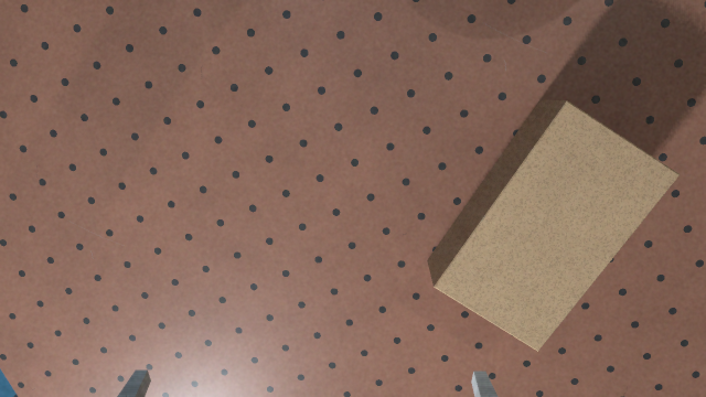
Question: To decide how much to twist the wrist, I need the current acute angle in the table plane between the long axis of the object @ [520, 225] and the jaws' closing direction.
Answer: About 58 degrees

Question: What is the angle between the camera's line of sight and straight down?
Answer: About 13 degrees

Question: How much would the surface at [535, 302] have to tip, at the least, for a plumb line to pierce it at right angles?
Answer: About 0 degrees

